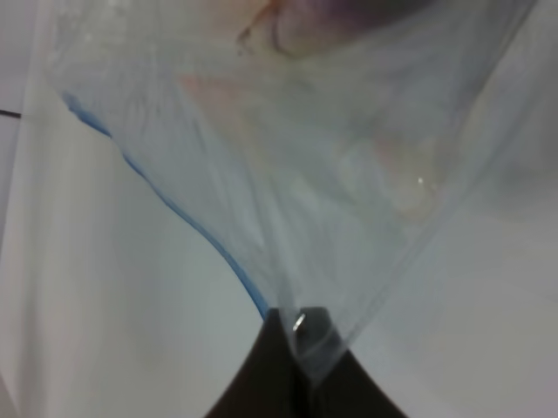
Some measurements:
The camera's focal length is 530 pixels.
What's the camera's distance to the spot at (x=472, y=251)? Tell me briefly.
Around 16.2 cm.
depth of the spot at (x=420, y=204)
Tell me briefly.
18.4 cm.
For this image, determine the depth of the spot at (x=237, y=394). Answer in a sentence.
The depth is 8.3 cm.
